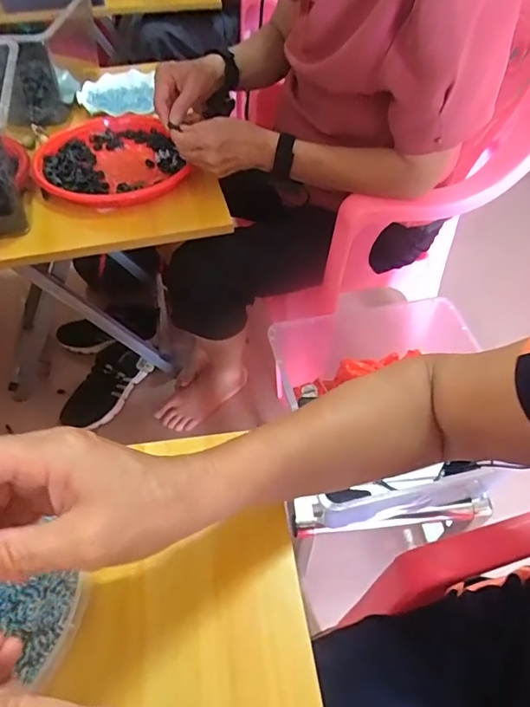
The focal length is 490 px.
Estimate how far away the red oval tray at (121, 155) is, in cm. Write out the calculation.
Opposite edges: (33, 180), (190, 166)
Physical span: about 23.8 cm
Apparent span = sqrt((190 - 33)^2 + (180 - 166)^2) = 158 px
Depth = focal length * physical span / apparent span = 490 * 23.8 / 158 = 73.8 cm
